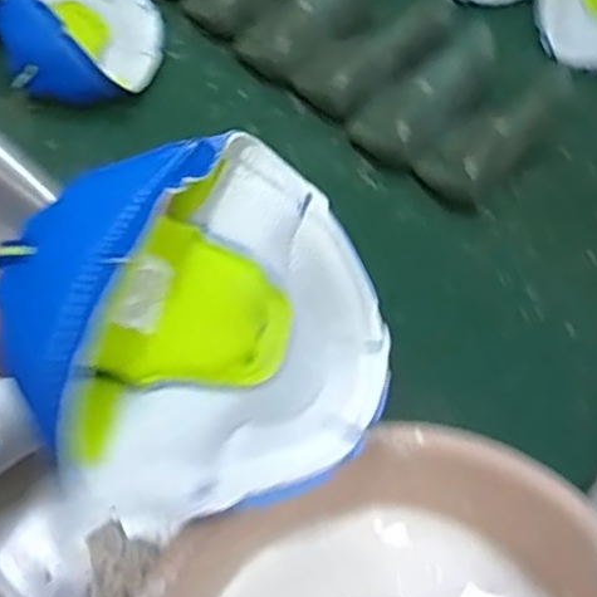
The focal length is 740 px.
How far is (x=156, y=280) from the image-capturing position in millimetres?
344

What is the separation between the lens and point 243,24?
0.874m

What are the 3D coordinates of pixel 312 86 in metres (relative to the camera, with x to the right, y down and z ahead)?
(0.015, -0.234, 0.821)

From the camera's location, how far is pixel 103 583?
0.505m

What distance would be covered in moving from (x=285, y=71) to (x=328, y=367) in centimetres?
52.3

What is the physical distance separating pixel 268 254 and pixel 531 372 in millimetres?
392

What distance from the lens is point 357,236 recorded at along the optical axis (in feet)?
2.400

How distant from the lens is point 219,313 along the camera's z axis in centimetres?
35.8

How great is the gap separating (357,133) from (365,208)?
100mm

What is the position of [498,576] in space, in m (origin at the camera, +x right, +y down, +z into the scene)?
(0.128, 0.178, 0.471)

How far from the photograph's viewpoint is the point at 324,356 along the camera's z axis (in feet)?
1.332

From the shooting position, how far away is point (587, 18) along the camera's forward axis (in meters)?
0.903

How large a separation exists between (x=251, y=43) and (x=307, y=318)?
0.546 metres

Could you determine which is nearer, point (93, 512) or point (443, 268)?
point (93, 512)

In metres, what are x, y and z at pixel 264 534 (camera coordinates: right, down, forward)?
(-0.022, 0.154, 0.481)

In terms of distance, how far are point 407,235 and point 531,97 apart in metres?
0.210

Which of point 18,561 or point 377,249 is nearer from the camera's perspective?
point 18,561

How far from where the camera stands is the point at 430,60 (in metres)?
0.811

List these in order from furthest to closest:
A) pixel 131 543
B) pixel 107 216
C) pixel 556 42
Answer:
pixel 556 42, pixel 131 543, pixel 107 216

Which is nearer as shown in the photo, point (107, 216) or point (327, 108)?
point (107, 216)

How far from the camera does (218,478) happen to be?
13.20 inches

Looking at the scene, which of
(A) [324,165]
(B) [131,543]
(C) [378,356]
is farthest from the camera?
(A) [324,165]

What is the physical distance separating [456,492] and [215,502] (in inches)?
7.98
